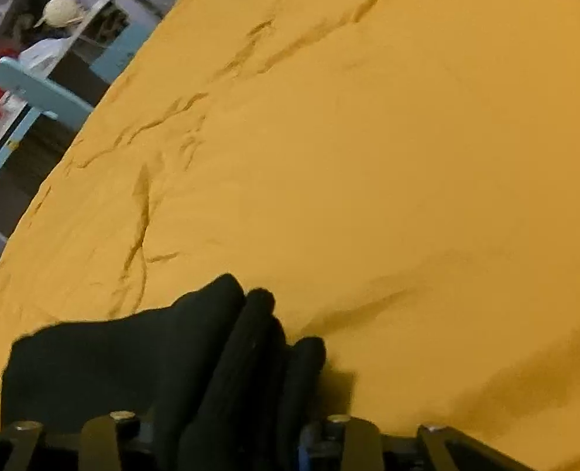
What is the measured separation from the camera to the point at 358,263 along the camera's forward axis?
0.609 feet

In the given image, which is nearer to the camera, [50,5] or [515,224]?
[515,224]

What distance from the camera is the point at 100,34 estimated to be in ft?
5.690

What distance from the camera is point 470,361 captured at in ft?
0.422

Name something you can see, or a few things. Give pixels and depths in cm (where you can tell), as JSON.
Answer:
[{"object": "bunched black garment", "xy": [134, 368]}, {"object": "blue chair", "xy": [34, 93], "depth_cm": 97.8}, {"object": "bed cover", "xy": [415, 163], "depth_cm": 19.9}]

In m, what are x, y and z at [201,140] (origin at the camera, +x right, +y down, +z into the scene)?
(-0.079, -0.088, 0.390)

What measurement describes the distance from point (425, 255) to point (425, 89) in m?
0.112

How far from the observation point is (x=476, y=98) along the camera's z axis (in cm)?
19.9

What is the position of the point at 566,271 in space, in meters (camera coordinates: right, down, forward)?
(0.092, 0.009, 0.125)

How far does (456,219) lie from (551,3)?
0.562ft

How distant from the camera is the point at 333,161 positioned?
0.240 meters

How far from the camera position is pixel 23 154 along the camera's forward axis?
2.368 meters

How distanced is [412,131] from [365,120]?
0.039 m

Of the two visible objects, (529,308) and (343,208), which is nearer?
(529,308)

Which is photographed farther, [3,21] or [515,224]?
[3,21]

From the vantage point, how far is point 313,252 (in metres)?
0.207

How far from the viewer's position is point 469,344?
0.133 meters

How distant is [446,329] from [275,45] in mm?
387
